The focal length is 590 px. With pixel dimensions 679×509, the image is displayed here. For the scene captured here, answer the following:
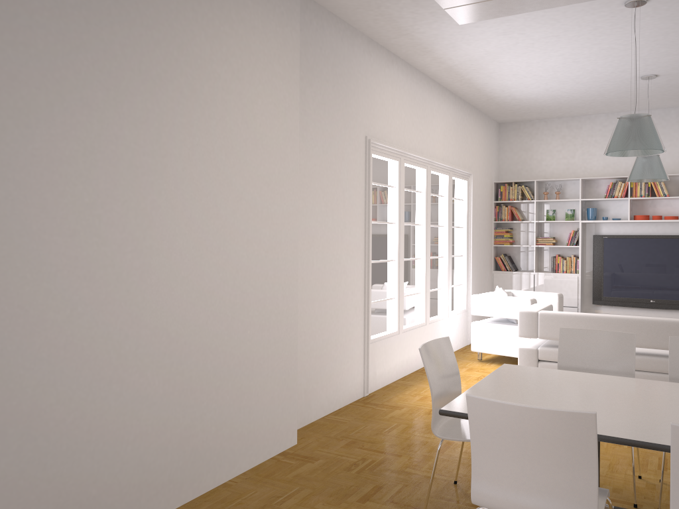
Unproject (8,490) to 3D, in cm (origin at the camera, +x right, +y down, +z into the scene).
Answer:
(-140, 105, 249)

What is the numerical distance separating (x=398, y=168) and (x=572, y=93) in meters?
3.15

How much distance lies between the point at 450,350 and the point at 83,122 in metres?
2.42

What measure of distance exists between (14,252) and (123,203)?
2.00 ft

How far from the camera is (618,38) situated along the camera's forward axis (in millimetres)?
5711

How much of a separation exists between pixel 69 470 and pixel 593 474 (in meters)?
2.27

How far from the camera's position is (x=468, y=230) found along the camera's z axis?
8.52m

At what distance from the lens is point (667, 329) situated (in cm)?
504

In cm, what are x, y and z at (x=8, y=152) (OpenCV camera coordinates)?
(-139, -38, 247)

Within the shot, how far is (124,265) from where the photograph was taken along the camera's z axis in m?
3.00

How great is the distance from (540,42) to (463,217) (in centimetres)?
307

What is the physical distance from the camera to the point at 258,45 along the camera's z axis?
394 centimetres

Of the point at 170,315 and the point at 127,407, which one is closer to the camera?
the point at 127,407

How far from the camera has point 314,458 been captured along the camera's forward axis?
4083mm

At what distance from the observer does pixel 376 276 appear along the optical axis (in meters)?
6.03

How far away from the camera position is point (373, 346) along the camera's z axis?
5878 millimetres

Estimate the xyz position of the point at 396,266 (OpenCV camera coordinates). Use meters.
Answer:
(0.62, 0.26, 6.39)

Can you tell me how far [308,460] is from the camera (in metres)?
4.05

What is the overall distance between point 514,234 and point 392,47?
4.77 metres

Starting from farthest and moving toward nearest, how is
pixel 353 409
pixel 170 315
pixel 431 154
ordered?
pixel 431 154 → pixel 353 409 → pixel 170 315

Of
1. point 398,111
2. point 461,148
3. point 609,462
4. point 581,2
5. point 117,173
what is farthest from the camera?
point 461,148

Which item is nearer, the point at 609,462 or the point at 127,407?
the point at 127,407

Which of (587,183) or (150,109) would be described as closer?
(150,109)
